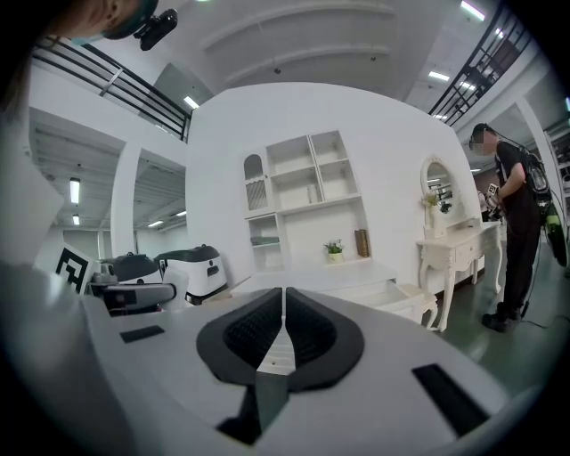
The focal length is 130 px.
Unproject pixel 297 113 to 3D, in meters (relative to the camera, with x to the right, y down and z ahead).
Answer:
(0.129, -1.295, 1.314)

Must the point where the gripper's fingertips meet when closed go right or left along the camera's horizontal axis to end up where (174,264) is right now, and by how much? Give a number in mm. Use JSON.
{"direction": "left", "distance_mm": 908}

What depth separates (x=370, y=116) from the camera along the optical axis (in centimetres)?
112.5

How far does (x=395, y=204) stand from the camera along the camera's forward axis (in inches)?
41.79

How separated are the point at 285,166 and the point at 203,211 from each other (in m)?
1.165

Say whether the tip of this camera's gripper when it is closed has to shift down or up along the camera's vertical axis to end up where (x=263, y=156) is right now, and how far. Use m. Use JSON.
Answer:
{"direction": "up", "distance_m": 0.663}

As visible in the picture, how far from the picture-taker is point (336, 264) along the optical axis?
3.259ft

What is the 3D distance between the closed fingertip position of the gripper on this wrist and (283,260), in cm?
98.6

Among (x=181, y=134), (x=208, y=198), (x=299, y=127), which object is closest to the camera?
(x=299, y=127)

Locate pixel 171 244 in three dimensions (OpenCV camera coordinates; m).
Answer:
(-4.510, 0.803, 4.341)

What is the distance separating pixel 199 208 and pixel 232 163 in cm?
74.7

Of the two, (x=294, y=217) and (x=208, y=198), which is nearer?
(x=294, y=217)

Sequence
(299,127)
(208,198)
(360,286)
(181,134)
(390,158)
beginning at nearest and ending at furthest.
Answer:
(360,286), (390,158), (299,127), (208,198), (181,134)

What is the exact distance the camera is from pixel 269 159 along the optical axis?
1185 millimetres

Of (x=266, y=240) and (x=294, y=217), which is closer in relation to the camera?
(x=266, y=240)

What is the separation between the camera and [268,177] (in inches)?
43.44

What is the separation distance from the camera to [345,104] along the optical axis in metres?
1.194

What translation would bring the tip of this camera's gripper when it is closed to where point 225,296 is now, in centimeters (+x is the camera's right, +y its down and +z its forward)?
(-43.3, 47.4, 76.3)

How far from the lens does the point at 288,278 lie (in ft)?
2.997

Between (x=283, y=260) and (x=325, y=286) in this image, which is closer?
(x=325, y=286)

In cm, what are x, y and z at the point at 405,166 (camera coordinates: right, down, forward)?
(121.3, -58.9, 103.6)

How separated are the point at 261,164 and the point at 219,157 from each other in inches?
32.90

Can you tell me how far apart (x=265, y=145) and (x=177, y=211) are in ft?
13.923

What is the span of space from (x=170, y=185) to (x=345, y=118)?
3452 millimetres

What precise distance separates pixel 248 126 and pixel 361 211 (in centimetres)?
164.6

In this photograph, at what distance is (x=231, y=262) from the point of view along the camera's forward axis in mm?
1435

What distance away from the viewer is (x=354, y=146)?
1159mm
